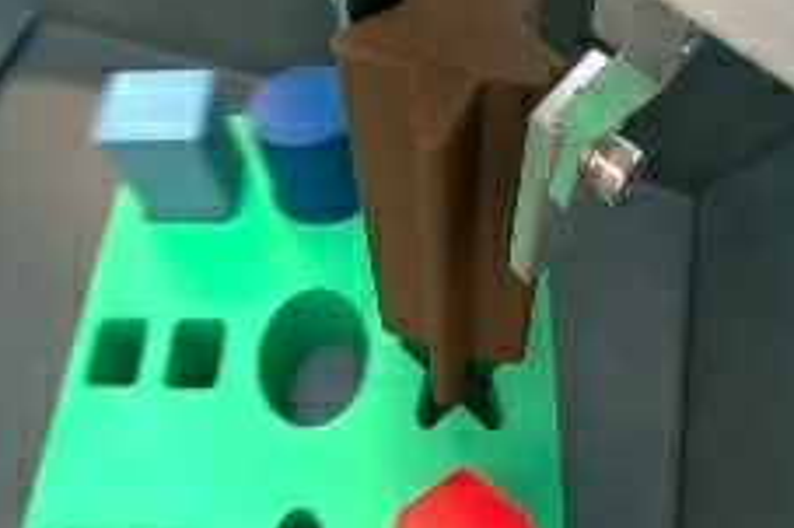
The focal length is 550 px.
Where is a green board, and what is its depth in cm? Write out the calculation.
Location: (173, 449)
Opposite edges: (57, 414), (554, 414)
Span in the image = 554 − 57 = 497 px
True span ≈ 22.8 cm
Depth = focal length × true span ÷ span in the image = 550 × 22.8 ÷ 497 = 25.2 cm
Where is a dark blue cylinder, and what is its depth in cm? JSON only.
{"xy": [299, 117], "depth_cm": 24.6}
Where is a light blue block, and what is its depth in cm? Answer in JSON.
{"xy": [169, 138], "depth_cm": 24.4}
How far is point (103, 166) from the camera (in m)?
0.37
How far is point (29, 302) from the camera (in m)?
0.33
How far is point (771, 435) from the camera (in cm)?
24.8
